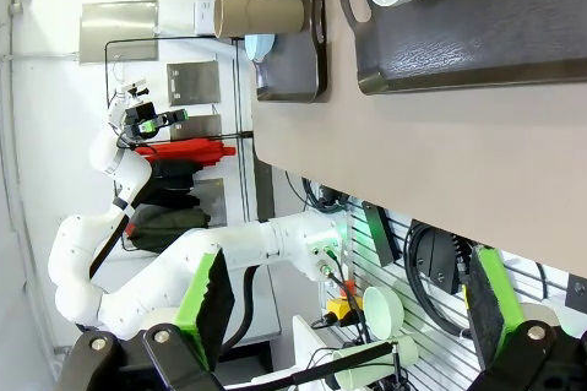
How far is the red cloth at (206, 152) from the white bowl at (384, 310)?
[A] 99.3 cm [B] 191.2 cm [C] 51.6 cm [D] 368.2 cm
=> [D]
